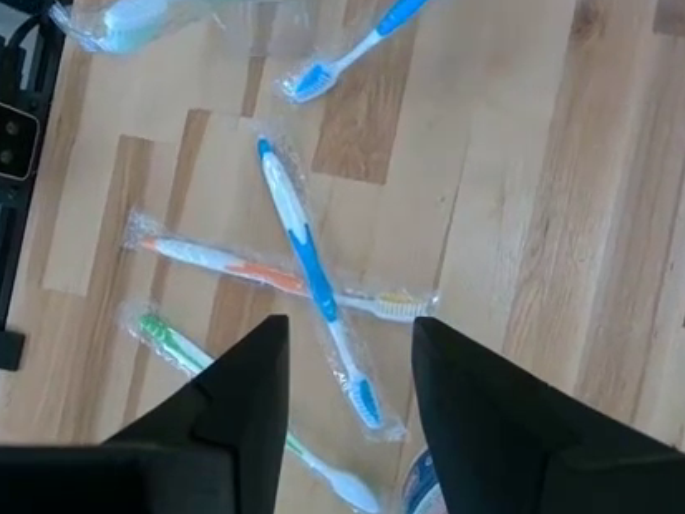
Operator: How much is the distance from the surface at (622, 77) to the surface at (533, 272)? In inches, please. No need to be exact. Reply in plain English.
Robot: ~5 inches
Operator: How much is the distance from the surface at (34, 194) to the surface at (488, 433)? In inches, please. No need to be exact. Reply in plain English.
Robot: ~14 inches
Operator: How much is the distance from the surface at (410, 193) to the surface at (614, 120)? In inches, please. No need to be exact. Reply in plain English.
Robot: ~5 inches
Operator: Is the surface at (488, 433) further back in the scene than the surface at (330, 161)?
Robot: nope
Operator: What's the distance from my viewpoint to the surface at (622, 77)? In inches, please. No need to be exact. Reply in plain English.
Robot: It's about 13 inches away.
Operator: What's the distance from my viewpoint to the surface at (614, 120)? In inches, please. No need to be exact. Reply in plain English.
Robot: 13 inches from the camera.
